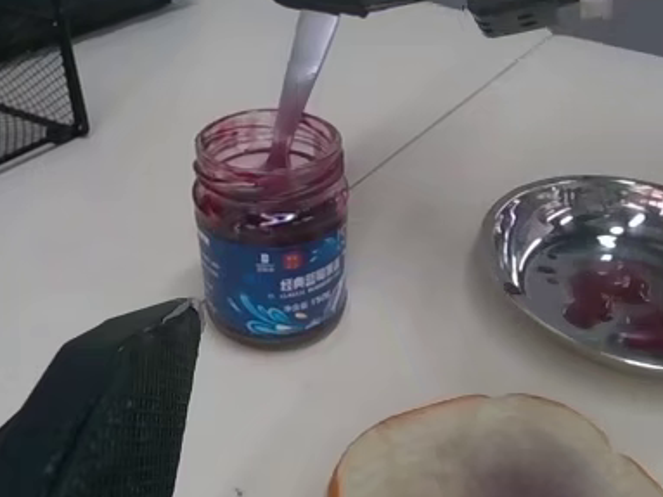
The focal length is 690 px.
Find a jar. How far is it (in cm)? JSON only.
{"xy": [270, 227], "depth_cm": 23.1}
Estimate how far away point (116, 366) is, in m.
0.072
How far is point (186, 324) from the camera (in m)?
0.096
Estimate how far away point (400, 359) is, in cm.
26.4
